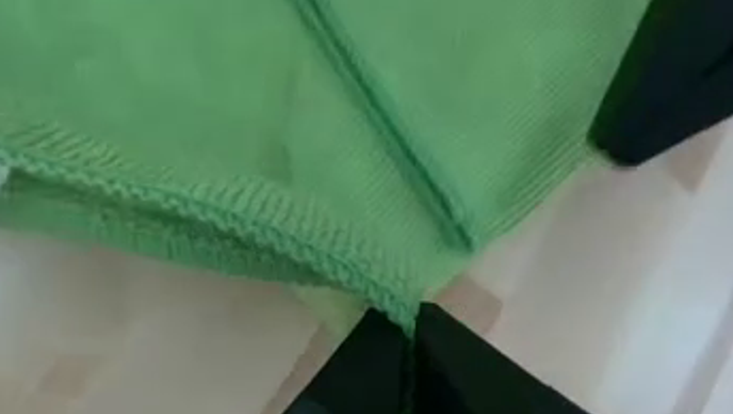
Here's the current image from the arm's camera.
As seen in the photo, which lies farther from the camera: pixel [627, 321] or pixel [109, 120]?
pixel [627, 321]

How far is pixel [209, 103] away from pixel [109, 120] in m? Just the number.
0.026

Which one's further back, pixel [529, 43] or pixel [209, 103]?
pixel [529, 43]

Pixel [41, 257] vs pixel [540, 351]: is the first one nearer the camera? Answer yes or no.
Yes.

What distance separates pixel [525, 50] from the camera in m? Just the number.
0.219

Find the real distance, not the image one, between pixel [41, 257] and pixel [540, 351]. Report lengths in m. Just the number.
0.148

